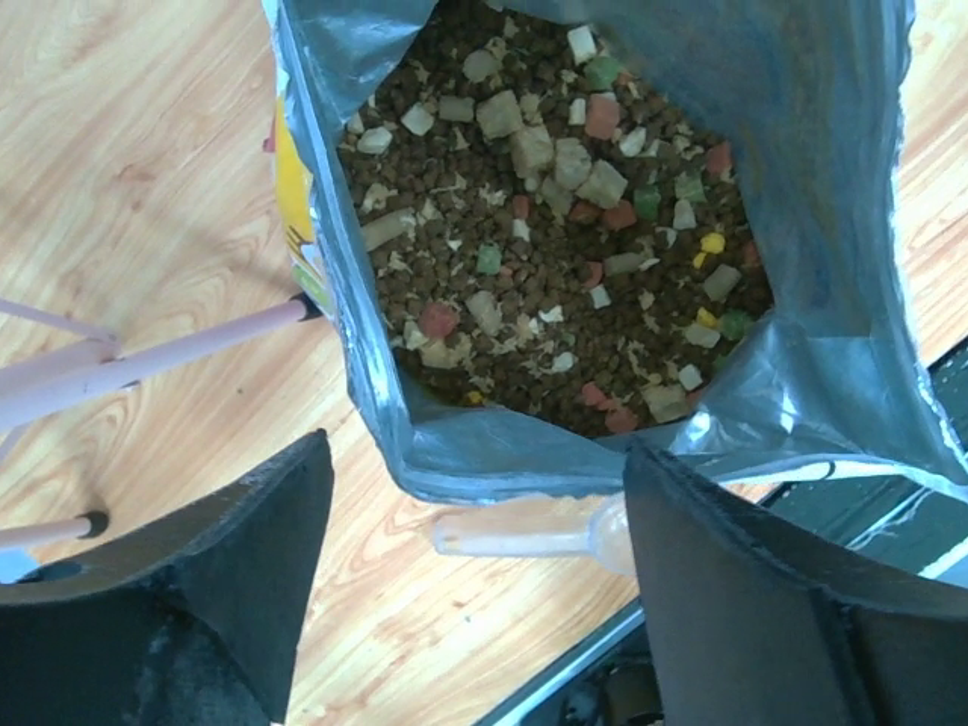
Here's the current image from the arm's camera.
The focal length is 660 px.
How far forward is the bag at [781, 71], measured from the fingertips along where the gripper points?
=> approx. 134 mm
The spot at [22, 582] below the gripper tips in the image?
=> yes
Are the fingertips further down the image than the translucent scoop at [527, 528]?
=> no
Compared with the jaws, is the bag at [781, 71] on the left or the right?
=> right
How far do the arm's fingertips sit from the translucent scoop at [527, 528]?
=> approx. 335 mm
